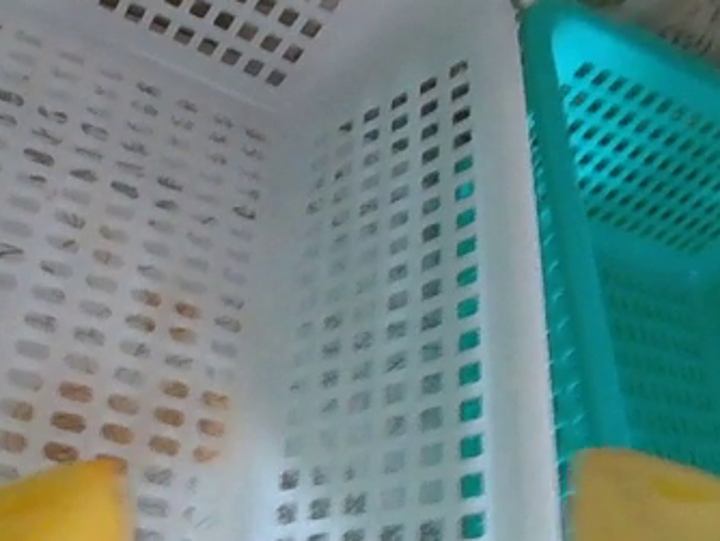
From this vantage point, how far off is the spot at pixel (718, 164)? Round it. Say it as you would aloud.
Forty-two centimetres
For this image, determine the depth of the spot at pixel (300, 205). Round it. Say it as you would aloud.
Thirty-three centimetres
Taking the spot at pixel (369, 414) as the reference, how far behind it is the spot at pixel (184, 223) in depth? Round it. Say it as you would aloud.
Four centimetres
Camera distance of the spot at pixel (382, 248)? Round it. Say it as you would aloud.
Twenty-nine centimetres
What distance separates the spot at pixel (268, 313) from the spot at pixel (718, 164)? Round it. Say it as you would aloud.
Twenty-five centimetres
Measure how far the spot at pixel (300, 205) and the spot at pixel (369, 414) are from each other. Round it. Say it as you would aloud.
Ten centimetres
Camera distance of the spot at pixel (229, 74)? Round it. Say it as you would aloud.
Thirty-four centimetres
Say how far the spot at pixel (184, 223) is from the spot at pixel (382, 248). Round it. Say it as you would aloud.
Eight centimetres
